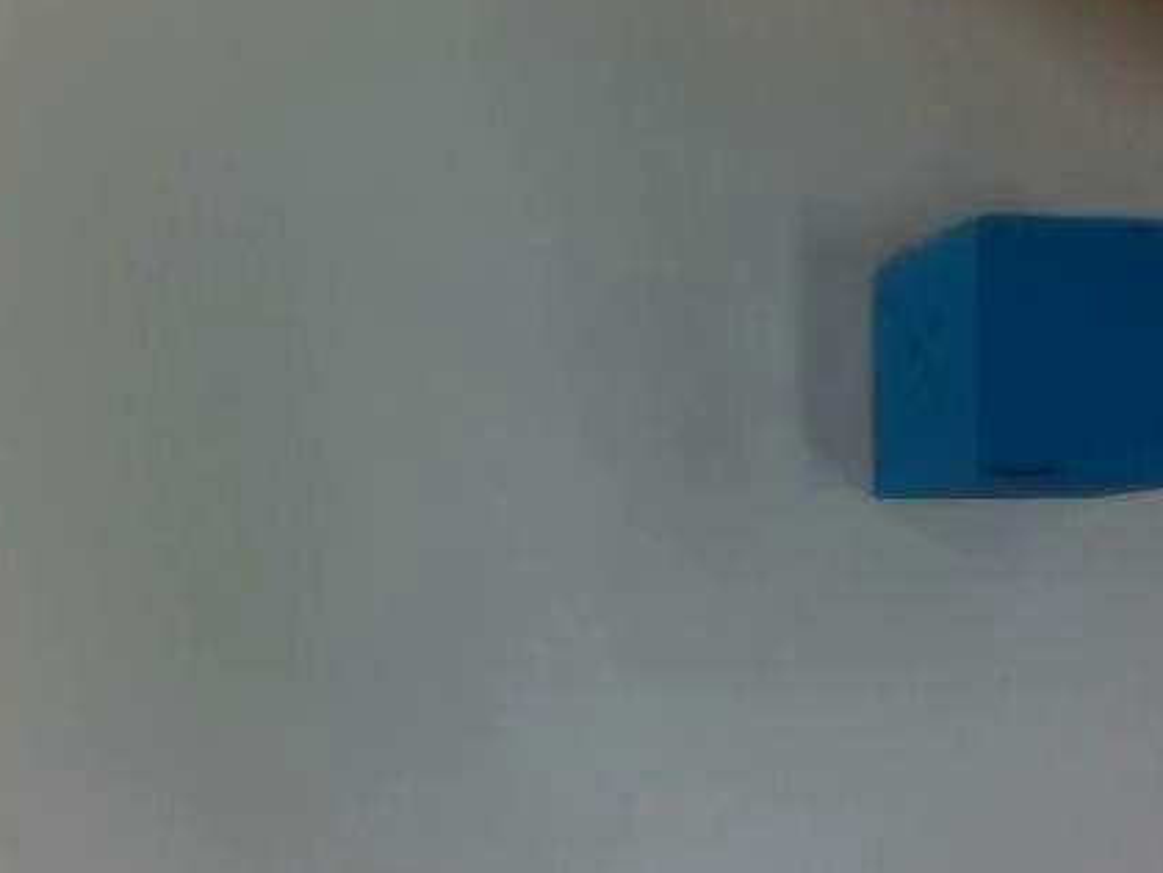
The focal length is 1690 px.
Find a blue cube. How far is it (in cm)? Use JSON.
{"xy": [1050, 350], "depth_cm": 31.2}
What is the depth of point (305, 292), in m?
0.34
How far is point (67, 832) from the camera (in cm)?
32.5
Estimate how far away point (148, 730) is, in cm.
32.9
